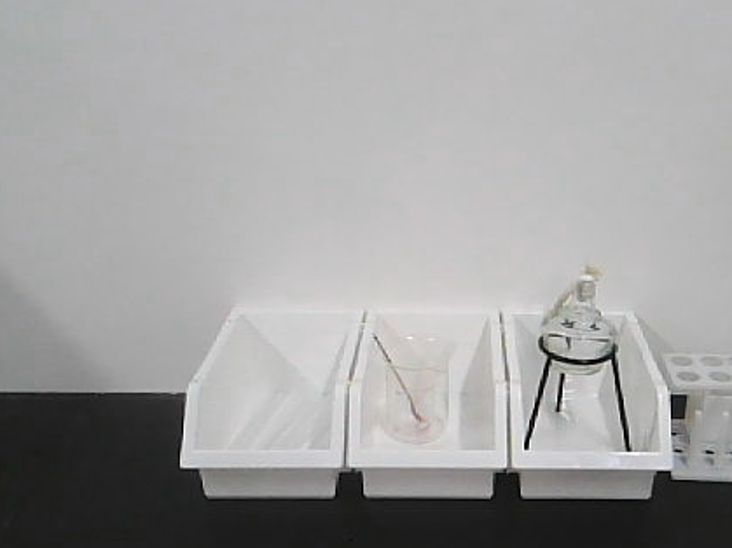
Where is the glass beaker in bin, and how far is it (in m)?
(416, 362), 1.015 m
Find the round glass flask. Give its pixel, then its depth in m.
(580, 337), 0.906 m
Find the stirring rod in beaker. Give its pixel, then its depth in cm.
(409, 397), 98.8 cm
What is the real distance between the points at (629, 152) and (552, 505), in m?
0.385
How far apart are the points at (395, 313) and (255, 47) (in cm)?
32.6
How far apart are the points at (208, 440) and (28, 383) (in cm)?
34.4
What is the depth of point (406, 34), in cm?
88.0
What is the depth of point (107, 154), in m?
0.940
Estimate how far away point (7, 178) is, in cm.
94.9
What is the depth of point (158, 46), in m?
0.895
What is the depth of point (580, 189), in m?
0.943
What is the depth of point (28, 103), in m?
0.917
